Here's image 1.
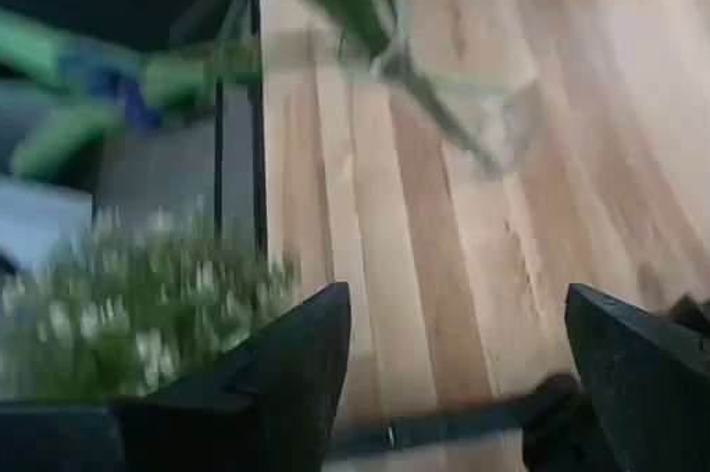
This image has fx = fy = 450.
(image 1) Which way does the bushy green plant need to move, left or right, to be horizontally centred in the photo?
right
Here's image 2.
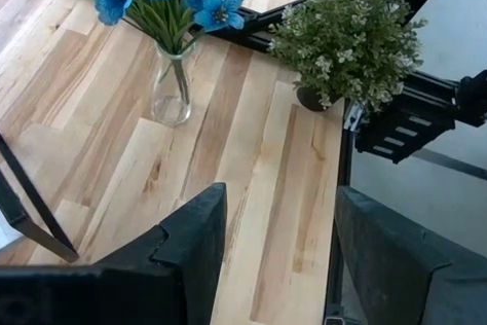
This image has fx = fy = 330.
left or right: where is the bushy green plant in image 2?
right
